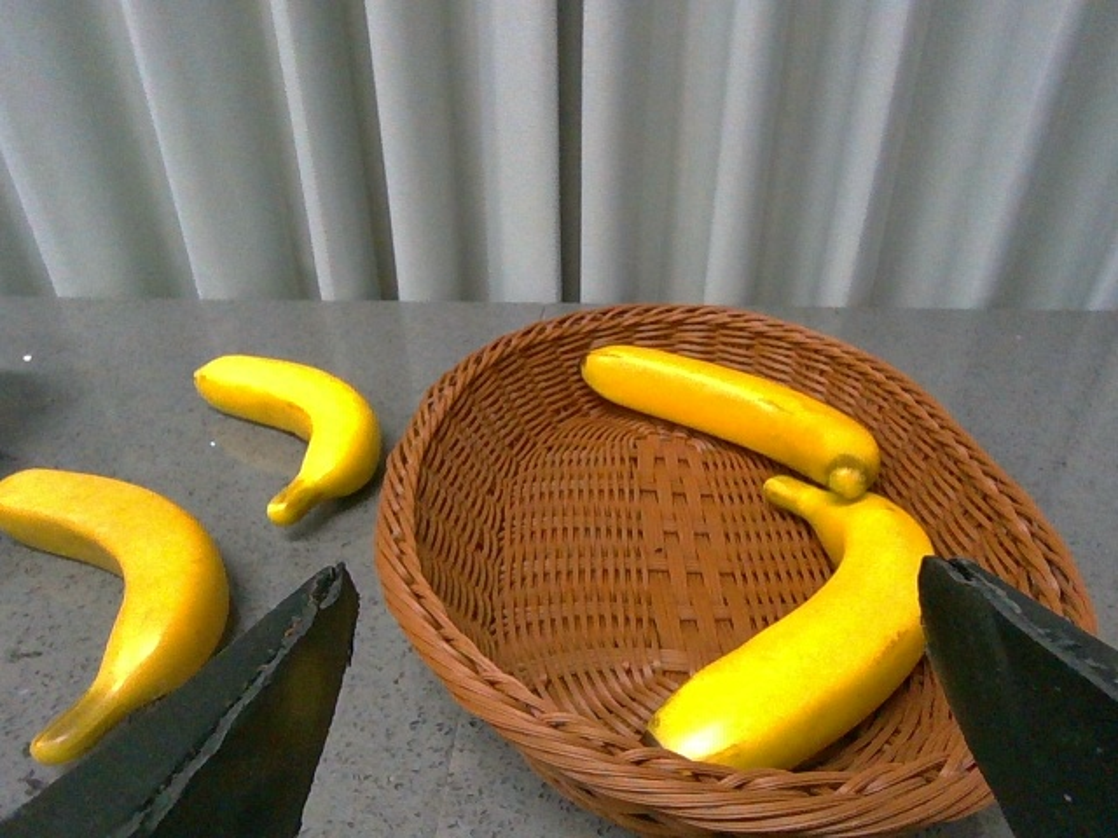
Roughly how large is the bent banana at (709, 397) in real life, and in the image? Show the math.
Physical size ≈ 17.3 cm
Edge pixels: (594, 350), (877, 467)
Apparent size = √((877 − 594)² + (467 − 350)²) = 306 px
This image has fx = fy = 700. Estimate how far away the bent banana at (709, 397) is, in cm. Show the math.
Depth = focal length × physical size ÷ apparent size = 700 × 17.3 ÷ 306 = 39.6 cm
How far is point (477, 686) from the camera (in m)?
0.193
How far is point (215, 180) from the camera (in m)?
0.606
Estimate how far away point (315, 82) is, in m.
0.562
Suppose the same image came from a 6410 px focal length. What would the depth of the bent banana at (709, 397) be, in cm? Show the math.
Depth = focal length × physical size ÷ apparent size = 6410 × 17.3 ÷ 306 = 362.4 cm
